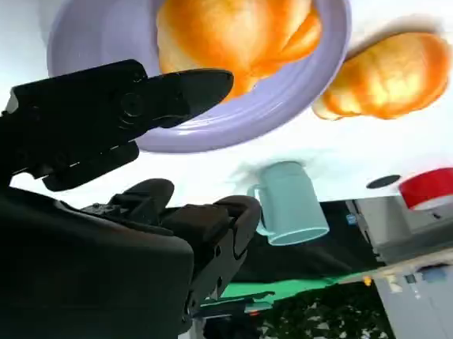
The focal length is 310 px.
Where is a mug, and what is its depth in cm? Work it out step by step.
Pixel: (287, 206)
Edges: (270, 165), (298, 243)
Size in the image = √((298 − 270)² + (243 − 165)²) = 83 px
True size ≈ 11.3 cm
Distance from the camera = focal length × true size / size in the image = 310 × 11.3 / 83 = 42.2 cm
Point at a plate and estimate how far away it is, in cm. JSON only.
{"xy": [208, 135], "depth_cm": 29.6}
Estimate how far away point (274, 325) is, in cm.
371.1
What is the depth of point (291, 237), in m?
0.41
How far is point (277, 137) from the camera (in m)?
0.35
